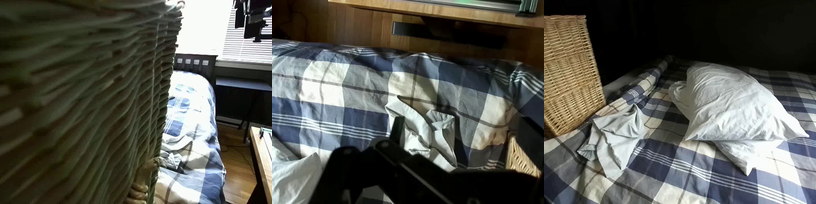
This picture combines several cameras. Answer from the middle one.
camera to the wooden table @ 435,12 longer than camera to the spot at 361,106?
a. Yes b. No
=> b.
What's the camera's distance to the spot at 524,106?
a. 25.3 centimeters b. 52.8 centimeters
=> b.
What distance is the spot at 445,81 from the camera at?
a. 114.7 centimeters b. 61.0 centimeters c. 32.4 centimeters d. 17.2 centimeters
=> b.
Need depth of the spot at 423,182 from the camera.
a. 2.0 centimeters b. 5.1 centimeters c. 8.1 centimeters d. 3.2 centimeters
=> c.
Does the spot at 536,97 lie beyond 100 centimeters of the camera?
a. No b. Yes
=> a.
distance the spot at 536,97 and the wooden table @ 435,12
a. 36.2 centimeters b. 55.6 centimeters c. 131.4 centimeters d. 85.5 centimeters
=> a.
